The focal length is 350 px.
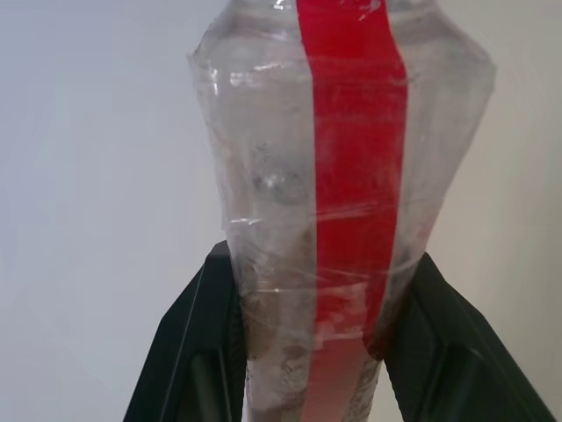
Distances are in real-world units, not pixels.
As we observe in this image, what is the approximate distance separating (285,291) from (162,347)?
24mm

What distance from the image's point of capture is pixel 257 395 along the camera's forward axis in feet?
0.268

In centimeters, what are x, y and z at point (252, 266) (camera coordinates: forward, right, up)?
(6.5, -0.5, -1.0)

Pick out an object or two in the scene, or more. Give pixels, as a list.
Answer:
- red label strip [356,176]

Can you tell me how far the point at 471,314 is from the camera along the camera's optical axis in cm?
6.5

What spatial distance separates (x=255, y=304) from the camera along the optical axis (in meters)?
0.068

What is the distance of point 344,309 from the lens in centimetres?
6.5

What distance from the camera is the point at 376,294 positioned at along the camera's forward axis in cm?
6.5

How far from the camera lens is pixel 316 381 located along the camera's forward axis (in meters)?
0.075

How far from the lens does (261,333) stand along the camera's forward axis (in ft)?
0.232

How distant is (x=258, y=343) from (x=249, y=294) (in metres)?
0.012

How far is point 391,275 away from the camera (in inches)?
2.55

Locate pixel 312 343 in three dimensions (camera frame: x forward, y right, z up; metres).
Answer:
(0.069, 0.006, -0.026)
